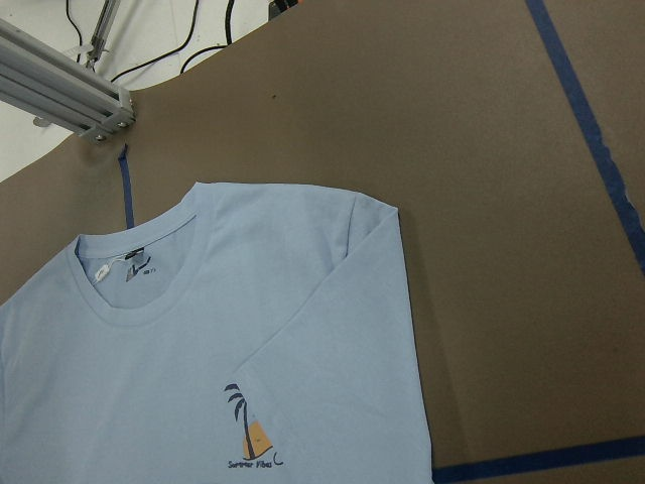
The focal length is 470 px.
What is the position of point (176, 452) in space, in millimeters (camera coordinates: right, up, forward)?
(-123, -177, 390)

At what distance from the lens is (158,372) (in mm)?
415

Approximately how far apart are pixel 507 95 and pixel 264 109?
0.206 meters

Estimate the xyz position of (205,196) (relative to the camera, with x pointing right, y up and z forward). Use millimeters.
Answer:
(-110, 41, 431)

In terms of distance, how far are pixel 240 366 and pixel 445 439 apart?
168 mm

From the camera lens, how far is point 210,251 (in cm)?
41.6

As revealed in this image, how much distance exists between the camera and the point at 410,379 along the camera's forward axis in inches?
12.43

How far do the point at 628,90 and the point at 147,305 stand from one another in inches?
16.37

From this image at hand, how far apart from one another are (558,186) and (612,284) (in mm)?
69

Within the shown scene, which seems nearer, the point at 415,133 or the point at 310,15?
the point at 415,133

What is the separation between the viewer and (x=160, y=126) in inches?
18.72

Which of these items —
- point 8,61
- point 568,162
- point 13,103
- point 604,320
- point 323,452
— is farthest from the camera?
point 13,103

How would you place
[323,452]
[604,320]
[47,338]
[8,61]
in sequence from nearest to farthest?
[604,320] → [323,452] → [8,61] → [47,338]

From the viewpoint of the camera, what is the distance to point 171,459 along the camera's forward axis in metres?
0.391

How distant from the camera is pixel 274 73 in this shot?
1.393 ft

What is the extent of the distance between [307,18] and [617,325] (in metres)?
0.344

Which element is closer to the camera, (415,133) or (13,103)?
(415,133)

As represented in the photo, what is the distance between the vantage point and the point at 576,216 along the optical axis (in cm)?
29.2

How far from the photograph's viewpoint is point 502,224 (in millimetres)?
311

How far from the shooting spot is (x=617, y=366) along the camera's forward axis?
267 millimetres

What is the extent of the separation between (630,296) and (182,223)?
0.356 m

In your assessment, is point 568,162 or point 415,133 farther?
point 415,133

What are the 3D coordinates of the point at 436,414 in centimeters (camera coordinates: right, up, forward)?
(7.4, -11.4, 30.6)
